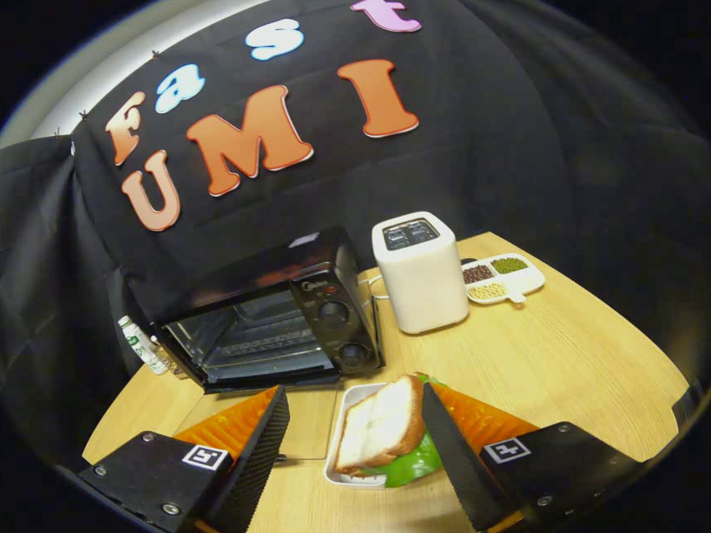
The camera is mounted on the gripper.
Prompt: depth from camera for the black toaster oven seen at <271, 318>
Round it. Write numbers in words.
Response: fifty centimetres

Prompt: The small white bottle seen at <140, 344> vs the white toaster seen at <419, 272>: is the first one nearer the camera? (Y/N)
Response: N

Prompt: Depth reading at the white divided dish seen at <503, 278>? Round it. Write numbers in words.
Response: forty-one centimetres

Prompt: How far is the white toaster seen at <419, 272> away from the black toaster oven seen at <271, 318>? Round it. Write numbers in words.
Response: thirty-one centimetres

